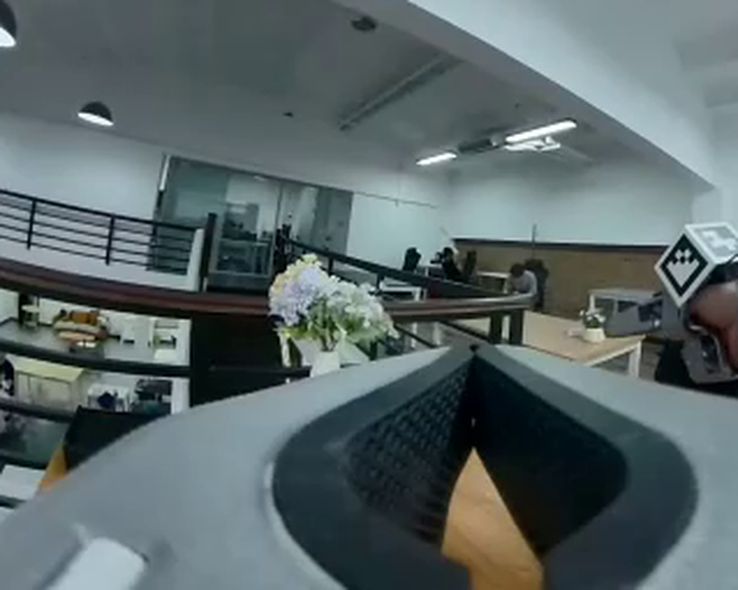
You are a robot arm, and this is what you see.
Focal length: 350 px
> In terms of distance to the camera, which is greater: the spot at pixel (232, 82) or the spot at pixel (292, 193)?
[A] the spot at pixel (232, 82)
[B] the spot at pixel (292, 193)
B
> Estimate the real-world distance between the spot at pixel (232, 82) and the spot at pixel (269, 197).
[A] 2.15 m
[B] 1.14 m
A
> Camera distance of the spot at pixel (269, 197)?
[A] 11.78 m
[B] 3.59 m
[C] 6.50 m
C
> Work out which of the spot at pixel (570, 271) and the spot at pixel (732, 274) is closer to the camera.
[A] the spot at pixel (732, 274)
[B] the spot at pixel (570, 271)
A
